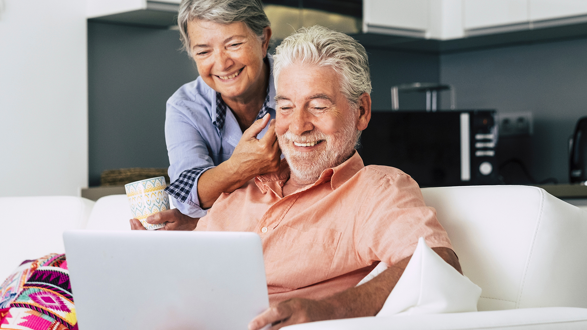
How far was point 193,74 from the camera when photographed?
11.5ft

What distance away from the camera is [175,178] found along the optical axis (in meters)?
1.80

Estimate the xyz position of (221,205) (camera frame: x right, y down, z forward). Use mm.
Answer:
(-168, 94, 1618)

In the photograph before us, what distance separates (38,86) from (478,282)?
2343 mm

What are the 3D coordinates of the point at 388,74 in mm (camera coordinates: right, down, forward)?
(572, -549, 4178)

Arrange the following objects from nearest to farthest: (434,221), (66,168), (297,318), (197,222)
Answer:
(297,318) < (434,221) < (197,222) < (66,168)

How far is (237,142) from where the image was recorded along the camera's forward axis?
1848 mm

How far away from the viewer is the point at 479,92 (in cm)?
408

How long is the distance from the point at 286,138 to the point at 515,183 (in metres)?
2.78

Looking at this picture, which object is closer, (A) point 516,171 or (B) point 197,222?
(B) point 197,222

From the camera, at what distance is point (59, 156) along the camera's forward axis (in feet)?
10.3

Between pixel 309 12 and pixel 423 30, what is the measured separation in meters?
0.72

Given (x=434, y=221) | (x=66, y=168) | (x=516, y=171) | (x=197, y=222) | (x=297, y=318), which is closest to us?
(x=297, y=318)

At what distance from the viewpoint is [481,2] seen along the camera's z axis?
3652mm

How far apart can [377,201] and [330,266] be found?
0.52ft

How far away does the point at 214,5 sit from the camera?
1.69 meters

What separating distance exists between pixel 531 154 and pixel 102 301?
10.5 ft

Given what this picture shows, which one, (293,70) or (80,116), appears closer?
(293,70)

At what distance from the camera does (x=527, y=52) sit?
12.7 feet

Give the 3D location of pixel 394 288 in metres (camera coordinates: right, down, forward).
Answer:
(0.17, 0.21, 1.17)

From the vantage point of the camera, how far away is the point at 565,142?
3.73 meters

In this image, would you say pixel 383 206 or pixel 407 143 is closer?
pixel 383 206

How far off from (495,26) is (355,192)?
8.35 ft
